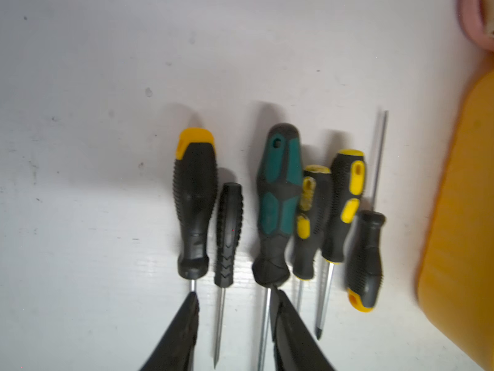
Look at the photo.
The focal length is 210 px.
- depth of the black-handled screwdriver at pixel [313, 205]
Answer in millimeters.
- about 144 millimetres
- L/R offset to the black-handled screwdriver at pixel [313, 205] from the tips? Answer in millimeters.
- 55 millimetres right
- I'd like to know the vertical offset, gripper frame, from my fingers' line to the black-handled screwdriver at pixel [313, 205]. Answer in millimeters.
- 9 millimetres up
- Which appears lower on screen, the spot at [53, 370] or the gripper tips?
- the spot at [53, 370]
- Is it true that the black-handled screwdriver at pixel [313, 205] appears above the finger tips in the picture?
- yes
